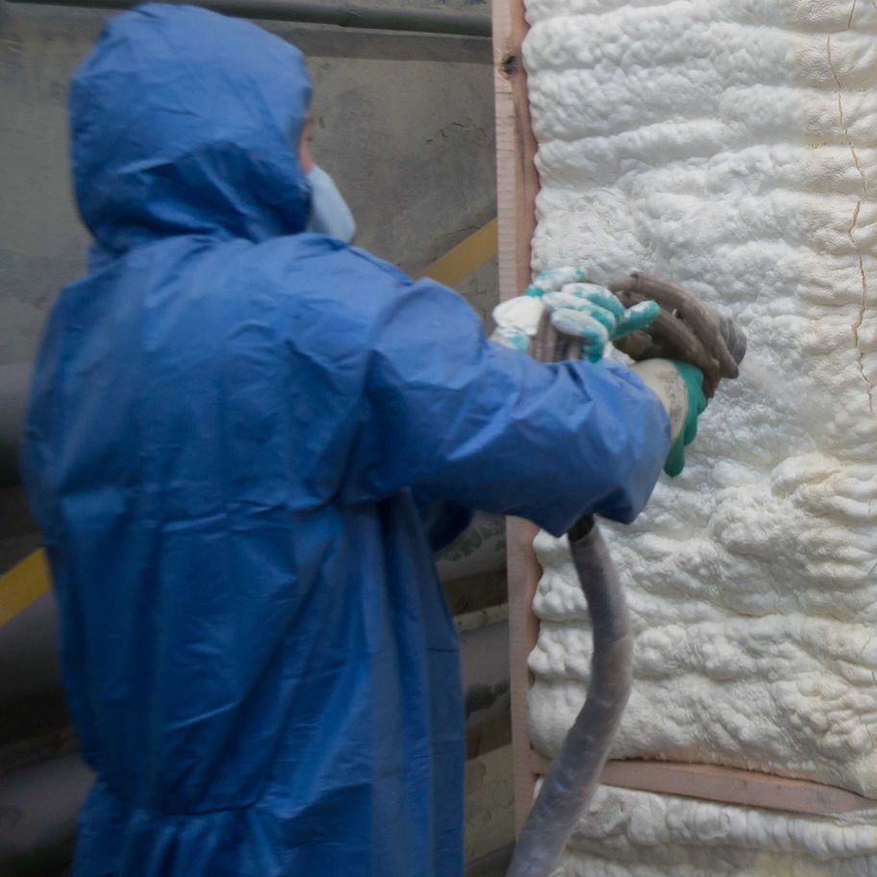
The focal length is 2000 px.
the hood of coveralls @ (188, 129)-the horizontal wood framing @ (728, 785) closer to camera: the hood of coveralls
the white face mask @ (328, 208) distance from viewpoint: 2.4 m
measured depth of the surface at (118, 563): 2.2 m
depth reading for the surface at (707, 244): 2.8 m
